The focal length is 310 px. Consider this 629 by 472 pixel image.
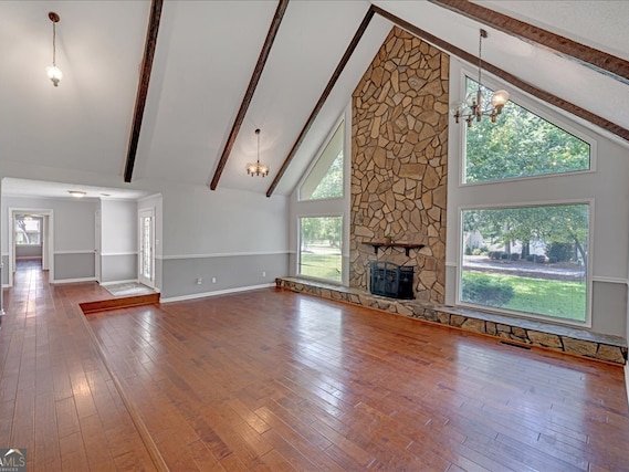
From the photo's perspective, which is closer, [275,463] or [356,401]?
[275,463]

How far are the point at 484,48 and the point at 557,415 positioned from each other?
4.11 m

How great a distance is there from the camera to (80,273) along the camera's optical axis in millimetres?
8502

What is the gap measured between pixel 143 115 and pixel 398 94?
16.2 ft

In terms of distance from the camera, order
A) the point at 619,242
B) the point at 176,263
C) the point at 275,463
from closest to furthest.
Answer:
the point at 275,463, the point at 619,242, the point at 176,263

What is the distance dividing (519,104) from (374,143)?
277cm

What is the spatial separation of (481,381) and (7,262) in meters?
10.3

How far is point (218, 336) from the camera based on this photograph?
4693 mm

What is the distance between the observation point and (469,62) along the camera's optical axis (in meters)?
4.46

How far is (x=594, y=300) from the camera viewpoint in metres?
4.31

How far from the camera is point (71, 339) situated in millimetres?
4083

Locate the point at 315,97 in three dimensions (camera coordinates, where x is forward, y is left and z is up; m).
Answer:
(6.64, -0.02, 3.01)

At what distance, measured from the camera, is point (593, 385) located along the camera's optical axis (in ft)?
10.9

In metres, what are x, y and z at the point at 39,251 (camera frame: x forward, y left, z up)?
(13.31, 12.21, -0.69)

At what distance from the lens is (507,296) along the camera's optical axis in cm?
511

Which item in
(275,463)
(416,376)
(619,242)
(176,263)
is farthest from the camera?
(176,263)

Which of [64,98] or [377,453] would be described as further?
[64,98]

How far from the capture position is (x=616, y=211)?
4146 mm

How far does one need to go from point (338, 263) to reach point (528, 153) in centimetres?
449

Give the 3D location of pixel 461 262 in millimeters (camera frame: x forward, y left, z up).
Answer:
(5575, -2655, -481)

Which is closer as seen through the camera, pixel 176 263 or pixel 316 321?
pixel 316 321

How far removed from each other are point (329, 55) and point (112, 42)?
369 centimetres

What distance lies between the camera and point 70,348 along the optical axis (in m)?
3.78
